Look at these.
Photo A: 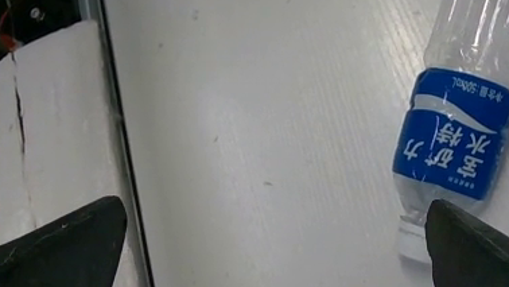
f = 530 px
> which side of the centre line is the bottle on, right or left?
right
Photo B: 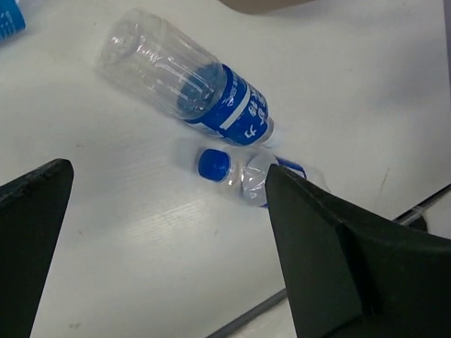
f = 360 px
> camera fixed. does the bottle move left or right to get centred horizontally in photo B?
right
